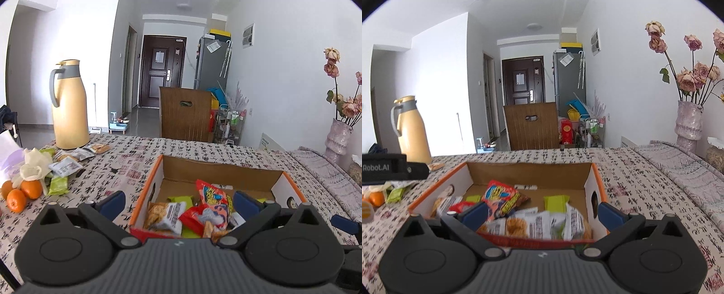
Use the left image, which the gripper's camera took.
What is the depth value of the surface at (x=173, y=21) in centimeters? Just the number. 350
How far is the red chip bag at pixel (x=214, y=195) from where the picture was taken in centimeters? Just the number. 34
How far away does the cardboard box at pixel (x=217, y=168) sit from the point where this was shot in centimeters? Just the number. 40
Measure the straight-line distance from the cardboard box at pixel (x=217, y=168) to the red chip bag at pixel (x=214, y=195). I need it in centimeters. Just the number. 8
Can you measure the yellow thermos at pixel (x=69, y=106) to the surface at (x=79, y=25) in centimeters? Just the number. 270
